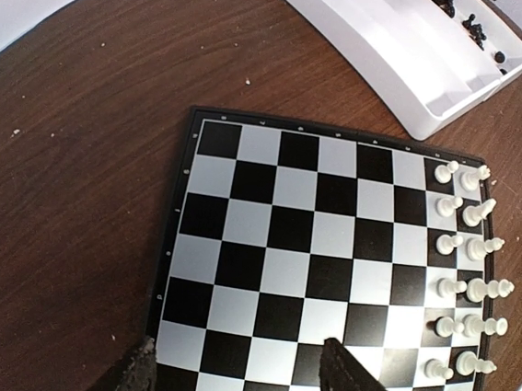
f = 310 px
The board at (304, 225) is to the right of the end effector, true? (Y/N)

Y.

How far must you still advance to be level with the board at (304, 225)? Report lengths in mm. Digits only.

127

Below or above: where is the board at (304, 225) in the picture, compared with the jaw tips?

Above.

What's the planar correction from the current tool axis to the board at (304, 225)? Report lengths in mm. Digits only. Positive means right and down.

(47, 24)

